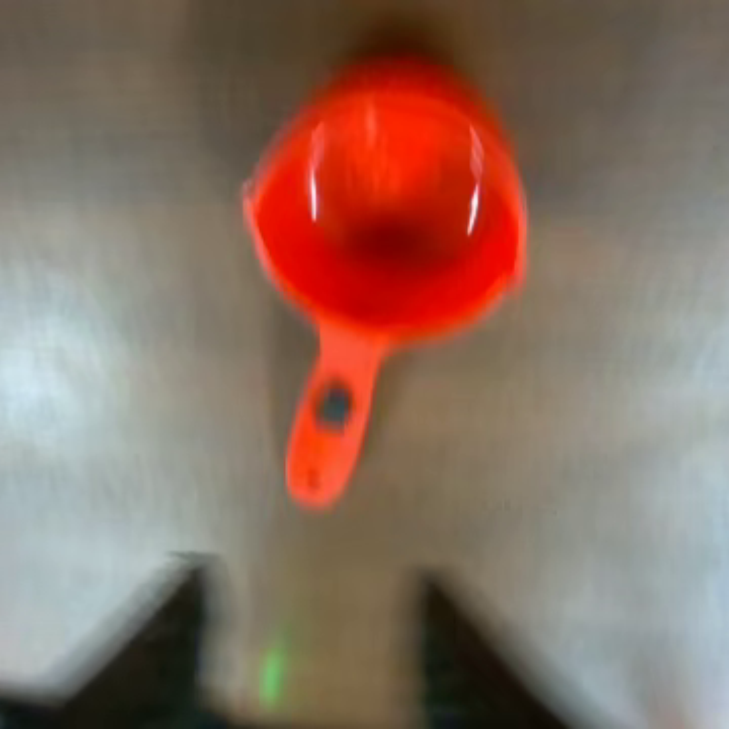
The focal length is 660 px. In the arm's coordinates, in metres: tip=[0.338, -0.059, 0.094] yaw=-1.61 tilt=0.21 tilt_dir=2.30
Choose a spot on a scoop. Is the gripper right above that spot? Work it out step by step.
Scoop: pixel (385, 203)
Where the gripper would land: (374, 318)
Gap right in the image: about -0.001 m
Gap up in the image: about 0.021 m
Image right, in the arm's axes = (cos(yaw), sin(yaw)) = (cos(-1.61), sin(-1.61)) = (-0.039, -0.999)
Image up, in the arm's axes = (-sin(yaw), cos(yaw)) = (0.999, -0.039)
Move = gap right * image right + gap up * image up = -0.001 * (-0.039, -0.999) + 0.021 * (0.999, -0.039) = (0.021, 0.000) m
Target = tip + move = (0.338, -0.059) + (0.021, 0.000) = (0.359, -0.059) m
Distance to move = sqrt(0.021^2 + 0.000^2) = 0.021 m
Lined up (within 0.02 m)? 0.021 >= 0.02, so no
